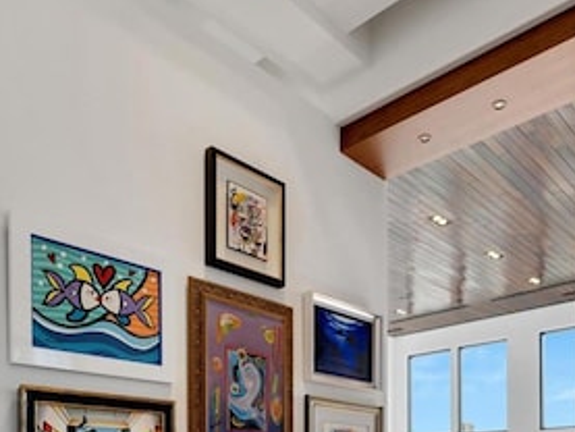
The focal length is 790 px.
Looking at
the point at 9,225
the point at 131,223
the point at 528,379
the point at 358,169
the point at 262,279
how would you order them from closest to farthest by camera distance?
the point at 9,225, the point at 131,223, the point at 262,279, the point at 358,169, the point at 528,379

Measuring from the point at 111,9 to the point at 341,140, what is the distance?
1618 mm

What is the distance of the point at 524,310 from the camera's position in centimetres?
806

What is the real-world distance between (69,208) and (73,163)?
0.55 ft

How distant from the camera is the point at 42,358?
2598 millimetres

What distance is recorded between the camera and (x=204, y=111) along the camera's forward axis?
3.46 metres

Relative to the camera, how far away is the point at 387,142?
4.15 m

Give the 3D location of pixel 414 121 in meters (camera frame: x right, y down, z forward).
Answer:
(0.62, -0.46, 3.84)

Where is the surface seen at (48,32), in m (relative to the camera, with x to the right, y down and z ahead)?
(-0.82, -0.64, 2.83)

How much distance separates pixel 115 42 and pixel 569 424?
6.33 meters

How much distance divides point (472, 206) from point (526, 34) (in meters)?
2.20

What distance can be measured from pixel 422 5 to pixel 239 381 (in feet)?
6.16

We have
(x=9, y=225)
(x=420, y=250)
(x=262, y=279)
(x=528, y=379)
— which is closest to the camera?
(x=9, y=225)

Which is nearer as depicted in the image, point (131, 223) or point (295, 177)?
point (131, 223)

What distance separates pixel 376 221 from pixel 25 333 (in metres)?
2.48

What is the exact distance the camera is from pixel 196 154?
3.39m

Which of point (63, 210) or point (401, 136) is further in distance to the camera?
point (401, 136)

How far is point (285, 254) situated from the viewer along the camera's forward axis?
12.6 feet

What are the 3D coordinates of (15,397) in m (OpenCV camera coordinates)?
(-0.84, 0.56, 2.53)

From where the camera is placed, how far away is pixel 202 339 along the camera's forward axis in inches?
128

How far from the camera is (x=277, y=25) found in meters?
3.46

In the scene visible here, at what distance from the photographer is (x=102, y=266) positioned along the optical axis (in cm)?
287

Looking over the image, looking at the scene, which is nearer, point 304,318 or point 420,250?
point 304,318
